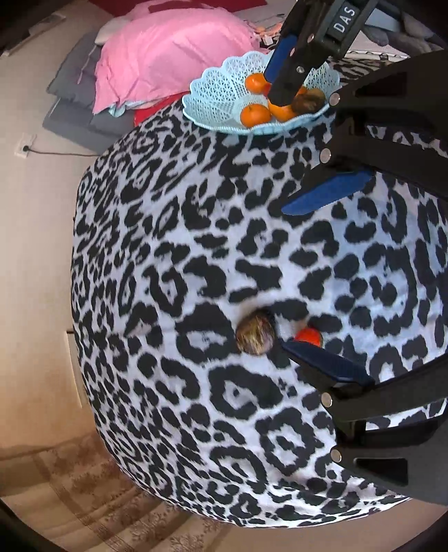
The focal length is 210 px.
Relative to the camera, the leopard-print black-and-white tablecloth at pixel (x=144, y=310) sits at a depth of 26 centimeters.
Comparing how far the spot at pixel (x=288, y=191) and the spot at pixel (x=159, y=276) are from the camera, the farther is the spot at pixel (x=159, y=276).
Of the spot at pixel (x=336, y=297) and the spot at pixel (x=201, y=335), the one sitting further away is the spot at pixel (x=201, y=335).
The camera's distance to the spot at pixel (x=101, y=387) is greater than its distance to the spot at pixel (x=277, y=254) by 8 centimeters.
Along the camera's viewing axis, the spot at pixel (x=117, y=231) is 30 centimeters out.
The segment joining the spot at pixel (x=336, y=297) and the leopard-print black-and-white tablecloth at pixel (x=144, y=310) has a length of 23 centimeters.
